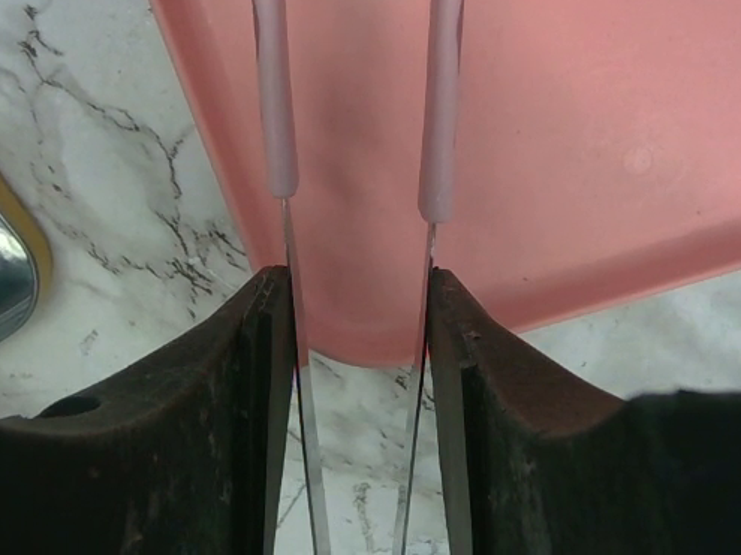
distance camera to the tray near column 719, row 62 (centimeters):
17.5
the tray near column 719, row 62 lateral offset (centimeters; count right as positive):
9.6
